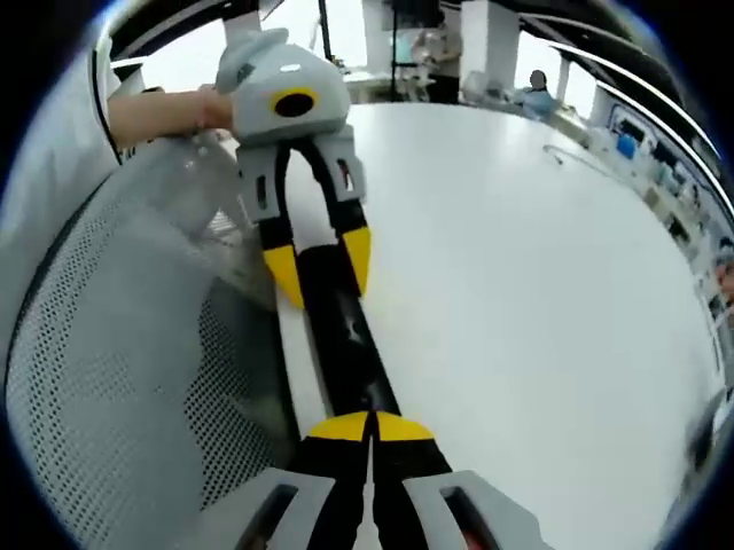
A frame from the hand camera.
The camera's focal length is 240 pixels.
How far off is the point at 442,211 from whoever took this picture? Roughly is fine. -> 246 mm
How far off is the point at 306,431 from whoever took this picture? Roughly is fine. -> 129 mm
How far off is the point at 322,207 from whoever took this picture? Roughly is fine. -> 253 mm
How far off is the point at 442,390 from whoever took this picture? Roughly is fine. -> 143 mm
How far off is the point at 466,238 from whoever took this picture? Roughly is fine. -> 220 mm
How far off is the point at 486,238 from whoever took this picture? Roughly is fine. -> 221 mm
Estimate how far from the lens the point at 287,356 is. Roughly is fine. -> 157 mm
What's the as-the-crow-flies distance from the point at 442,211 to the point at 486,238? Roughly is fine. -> 58 mm
